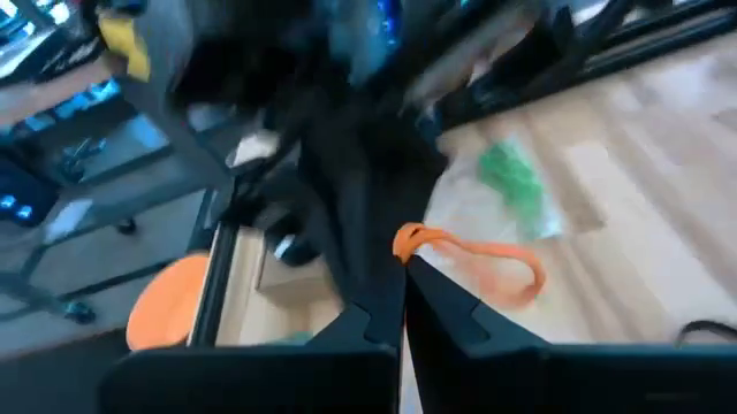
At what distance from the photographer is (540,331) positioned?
323mm

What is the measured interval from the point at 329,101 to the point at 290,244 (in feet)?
0.855

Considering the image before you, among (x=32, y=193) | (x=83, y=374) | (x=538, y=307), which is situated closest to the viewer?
(x=538, y=307)

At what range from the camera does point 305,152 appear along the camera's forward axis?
15.4 cm

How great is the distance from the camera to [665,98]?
432 millimetres

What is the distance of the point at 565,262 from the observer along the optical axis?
353 millimetres

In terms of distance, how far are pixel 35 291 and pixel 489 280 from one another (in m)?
2.171

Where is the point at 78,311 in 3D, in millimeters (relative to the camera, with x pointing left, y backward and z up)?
(1462, -1846, -505)

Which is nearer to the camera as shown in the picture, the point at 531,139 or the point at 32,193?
the point at 531,139

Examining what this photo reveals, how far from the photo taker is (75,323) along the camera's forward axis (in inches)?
73.52

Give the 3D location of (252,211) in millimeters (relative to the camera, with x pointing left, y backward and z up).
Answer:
(66, -207, 0)

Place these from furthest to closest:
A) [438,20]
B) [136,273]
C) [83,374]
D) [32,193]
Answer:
1. [32,193]
2. [136,273]
3. [83,374]
4. [438,20]

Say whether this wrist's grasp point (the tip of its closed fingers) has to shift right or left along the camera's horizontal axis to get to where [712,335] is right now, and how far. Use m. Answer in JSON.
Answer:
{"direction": "right", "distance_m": 0.247}

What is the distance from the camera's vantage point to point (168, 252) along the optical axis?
196.7 cm

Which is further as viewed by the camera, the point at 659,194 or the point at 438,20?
the point at 659,194

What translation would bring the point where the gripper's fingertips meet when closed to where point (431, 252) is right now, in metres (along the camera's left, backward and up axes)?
(-0.057, -0.306, -0.028)

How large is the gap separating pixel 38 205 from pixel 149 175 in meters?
1.330

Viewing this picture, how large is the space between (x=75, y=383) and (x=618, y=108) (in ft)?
7.032

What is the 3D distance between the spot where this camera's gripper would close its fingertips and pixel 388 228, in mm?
36

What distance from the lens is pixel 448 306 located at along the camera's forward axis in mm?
72

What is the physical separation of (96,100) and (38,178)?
0.710 m

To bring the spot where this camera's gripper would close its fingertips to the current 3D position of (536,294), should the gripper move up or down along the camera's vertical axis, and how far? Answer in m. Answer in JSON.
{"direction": "down", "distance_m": 0.059}

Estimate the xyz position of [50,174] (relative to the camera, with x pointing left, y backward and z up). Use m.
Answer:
(1.679, -1.930, 0.188)

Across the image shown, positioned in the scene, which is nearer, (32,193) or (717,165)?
(717,165)

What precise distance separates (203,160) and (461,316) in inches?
49.68

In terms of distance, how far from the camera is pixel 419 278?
86mm

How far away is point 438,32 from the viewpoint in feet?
0.414
